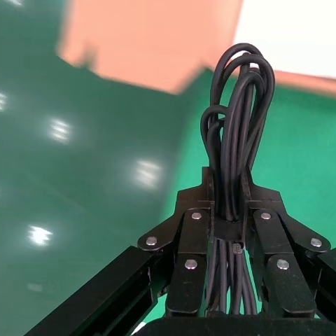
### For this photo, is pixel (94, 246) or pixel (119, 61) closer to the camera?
pixel (119, 61)

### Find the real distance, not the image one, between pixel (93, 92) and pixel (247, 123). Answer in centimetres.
40 centimetres

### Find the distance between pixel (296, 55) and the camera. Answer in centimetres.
32 centimetres

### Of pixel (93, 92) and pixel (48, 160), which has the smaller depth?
pixel (93, 92)

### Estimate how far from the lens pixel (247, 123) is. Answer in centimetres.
14 centimetres

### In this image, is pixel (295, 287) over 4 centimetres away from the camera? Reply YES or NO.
YES

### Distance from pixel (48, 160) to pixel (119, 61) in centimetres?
26 centimetres

